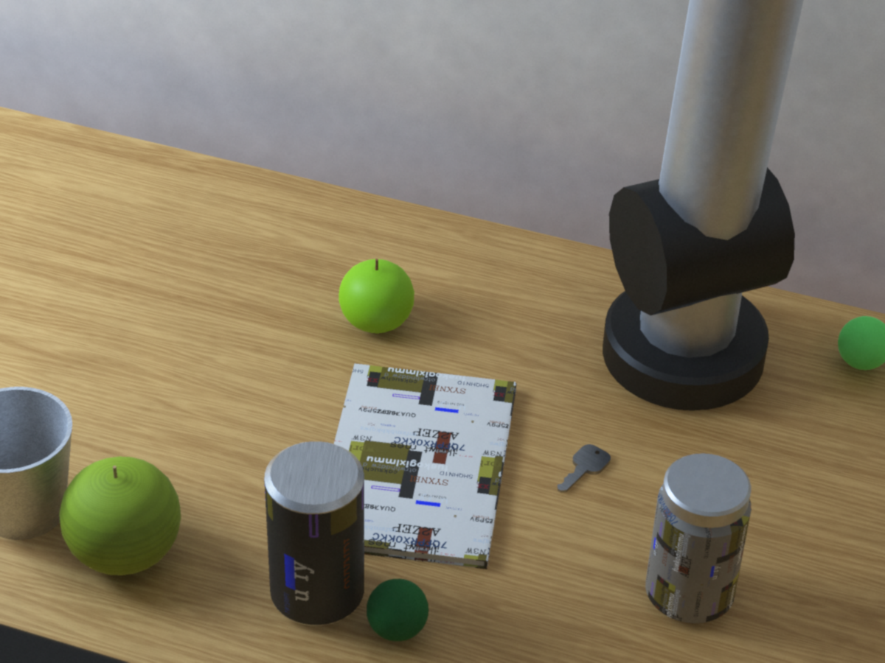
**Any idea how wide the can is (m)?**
Best guess: 0.06 metres.

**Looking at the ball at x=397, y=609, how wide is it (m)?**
About 0.04 metres.

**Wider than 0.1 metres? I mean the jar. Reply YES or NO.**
NO.

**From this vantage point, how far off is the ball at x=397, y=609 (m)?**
I'd estimate 1.32 metres.

